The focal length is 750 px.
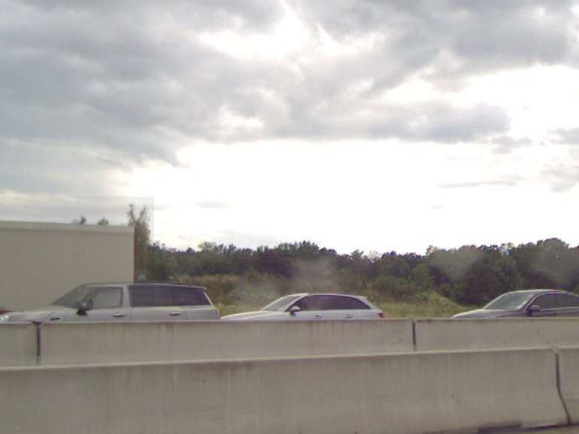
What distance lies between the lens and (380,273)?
71.8 meters

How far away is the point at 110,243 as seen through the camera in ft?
79.6

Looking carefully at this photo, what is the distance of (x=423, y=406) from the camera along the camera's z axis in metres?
7.22

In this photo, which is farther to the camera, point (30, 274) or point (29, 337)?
point (30, 274)

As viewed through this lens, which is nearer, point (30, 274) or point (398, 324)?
point (398, 324)

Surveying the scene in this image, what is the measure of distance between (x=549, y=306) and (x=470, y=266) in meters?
59.1

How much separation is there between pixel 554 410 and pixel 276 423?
10.9 feet

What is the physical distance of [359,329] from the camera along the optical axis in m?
12.1

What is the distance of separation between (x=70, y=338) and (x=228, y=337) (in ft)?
7.43

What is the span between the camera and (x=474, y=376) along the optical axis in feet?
25.0

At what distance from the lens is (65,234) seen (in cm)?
2361

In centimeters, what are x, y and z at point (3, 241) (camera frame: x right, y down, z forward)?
(-842, 73, 2282)

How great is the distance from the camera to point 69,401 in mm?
5807

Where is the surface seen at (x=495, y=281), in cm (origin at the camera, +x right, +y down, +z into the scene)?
(1974, 597, 7013)

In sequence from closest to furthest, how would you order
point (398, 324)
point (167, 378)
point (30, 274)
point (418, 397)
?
point (167, 378)
point (418, 397)
point (398, 324)
point (30, 274)

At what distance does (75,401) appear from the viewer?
581cm

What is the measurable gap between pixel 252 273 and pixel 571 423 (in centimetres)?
5685

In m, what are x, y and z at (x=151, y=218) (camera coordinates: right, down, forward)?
(-4.43, 0.05, 24.67)

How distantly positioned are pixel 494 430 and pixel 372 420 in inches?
55.6

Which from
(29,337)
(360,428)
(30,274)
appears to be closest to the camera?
(360,428)

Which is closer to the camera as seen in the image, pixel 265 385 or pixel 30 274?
pixel 265 385

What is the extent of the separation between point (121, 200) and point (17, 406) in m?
19.3

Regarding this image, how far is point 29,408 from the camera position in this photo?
5.69 meters
